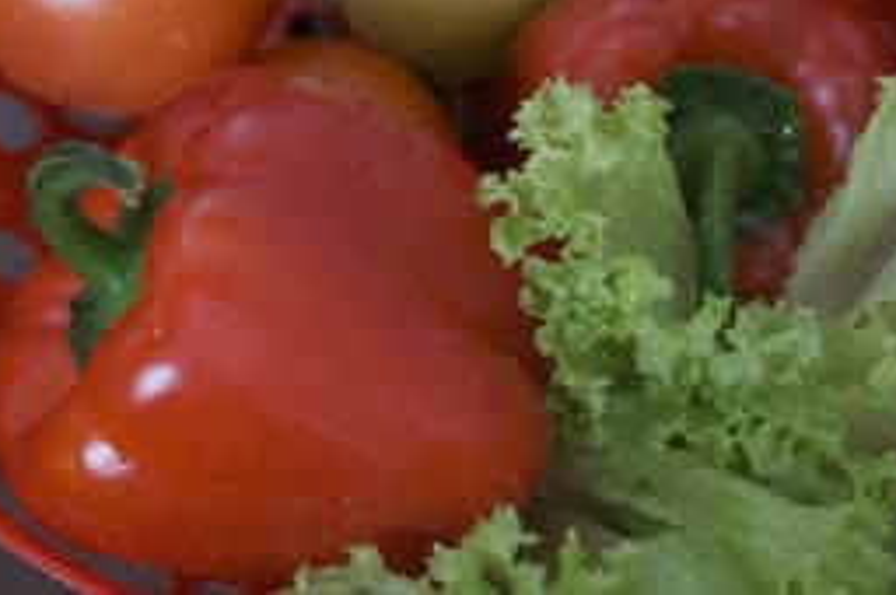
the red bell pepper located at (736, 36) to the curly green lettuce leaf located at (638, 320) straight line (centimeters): 9.2
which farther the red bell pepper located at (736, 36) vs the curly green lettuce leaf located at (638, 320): red bell pepper
